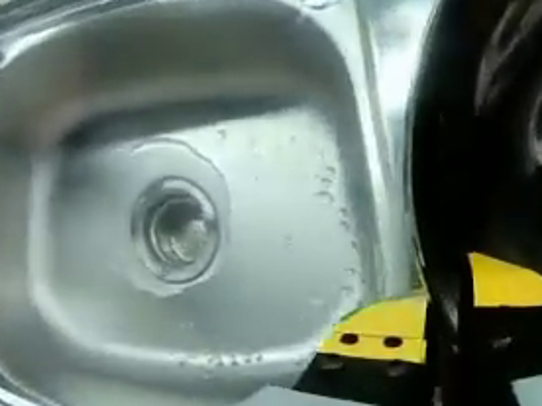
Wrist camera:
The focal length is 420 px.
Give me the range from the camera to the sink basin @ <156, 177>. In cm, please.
45.4 cm
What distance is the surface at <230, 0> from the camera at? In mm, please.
308 mm
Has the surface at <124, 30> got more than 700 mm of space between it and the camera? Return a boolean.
false
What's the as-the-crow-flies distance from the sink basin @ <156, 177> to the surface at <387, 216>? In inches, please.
11.5 in
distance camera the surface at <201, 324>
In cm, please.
41.1 cm
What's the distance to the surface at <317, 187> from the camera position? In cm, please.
39.1 cm
